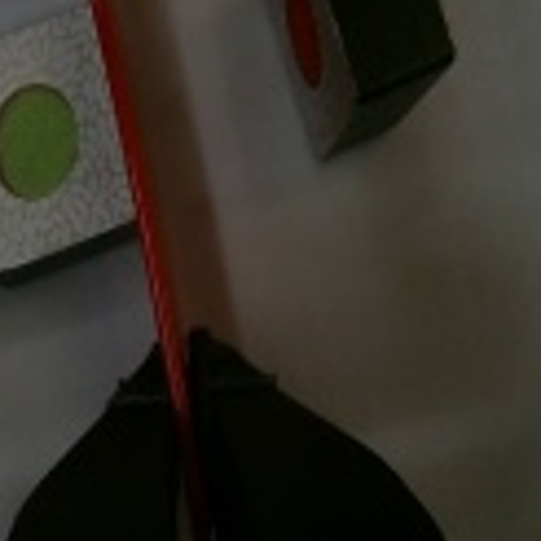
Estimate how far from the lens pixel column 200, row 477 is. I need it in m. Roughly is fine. That's 0.12 m.
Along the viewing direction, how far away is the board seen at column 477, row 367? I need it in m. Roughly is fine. About 0.16 m from the camera.
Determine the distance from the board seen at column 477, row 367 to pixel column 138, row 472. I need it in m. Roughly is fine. They're about 0.09 m apart.
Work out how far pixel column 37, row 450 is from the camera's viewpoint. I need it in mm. 142 mm from the camera.
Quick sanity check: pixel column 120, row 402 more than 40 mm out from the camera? yes
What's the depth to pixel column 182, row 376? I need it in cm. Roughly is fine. Maybe 12 cm.
